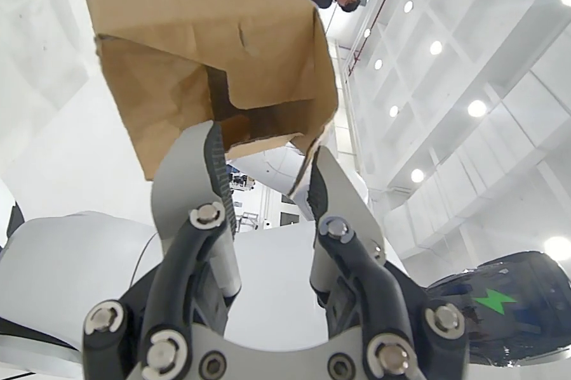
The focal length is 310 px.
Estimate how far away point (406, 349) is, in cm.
6.1
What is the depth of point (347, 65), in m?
8.21
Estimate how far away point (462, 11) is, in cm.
479.8
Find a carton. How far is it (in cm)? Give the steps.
Location: (197, 21)
Edges: (99, 61), (313, 4)
Apparent size = √((313 - 99)² + (61 - 4)²) = 221 px
Real size ≈ 8.2 cm
Distance from the camera = focal length × real size / apparent size = 310 × 8.2 / 221 = 11.5 cm
